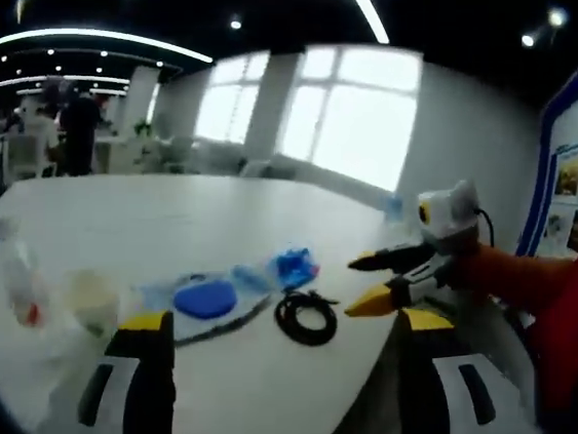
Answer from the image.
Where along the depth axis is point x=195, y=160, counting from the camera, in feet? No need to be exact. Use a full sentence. Point x=195, y=160 is at a depth of 9 feet.
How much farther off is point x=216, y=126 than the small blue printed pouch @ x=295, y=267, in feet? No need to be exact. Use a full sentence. From the camera, point x=216, y=126 is more distant than the small blue printed pouch @ x=295, y=267 by 11 feet.
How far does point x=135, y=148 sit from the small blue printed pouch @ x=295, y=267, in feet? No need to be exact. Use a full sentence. Point x=135, y=148 lies at a distance from the small blue printed pouch @ x=295, y=267 of about 10 feet.
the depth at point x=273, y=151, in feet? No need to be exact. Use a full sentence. Looking through the camera, point x=273, y=151 is about 10 feet away.
